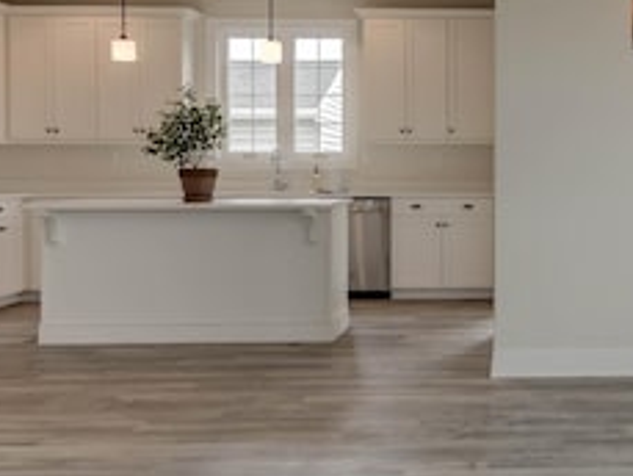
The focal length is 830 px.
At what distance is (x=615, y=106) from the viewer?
4.05 m

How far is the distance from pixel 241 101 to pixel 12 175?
6.64ft

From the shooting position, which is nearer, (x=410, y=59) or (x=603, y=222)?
(x=603, y=222)

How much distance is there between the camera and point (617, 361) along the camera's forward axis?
4.15 m

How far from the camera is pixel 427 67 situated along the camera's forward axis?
7.12m

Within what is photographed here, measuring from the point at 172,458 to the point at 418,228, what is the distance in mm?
4029

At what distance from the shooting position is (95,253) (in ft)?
18.8

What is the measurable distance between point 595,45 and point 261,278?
8.62ft

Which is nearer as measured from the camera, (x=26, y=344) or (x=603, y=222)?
(x=603, y=222)

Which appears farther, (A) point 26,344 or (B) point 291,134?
(B) point 291,134

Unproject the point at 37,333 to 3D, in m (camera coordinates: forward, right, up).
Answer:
(6.17, -1.72, -0.59)

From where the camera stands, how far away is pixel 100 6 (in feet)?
24.7

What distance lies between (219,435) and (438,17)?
4.53m

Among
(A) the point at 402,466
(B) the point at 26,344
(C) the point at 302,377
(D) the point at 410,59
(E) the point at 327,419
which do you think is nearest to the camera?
(A) the point at 402,466

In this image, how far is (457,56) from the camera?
704 centimetres

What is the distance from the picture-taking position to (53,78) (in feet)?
25.1

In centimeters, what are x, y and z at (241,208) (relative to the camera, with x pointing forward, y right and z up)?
(547, -41, 19)

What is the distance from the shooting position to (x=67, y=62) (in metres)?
7.61

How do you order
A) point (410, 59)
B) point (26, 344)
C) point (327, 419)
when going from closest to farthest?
point (327, 419), point (26, 344), point (410, 59)

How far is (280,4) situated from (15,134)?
2.43 meters

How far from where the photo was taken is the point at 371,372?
4602 mm

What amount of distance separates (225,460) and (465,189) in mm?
4534

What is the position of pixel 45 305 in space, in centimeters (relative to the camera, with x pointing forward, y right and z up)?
(582, -159, -39)
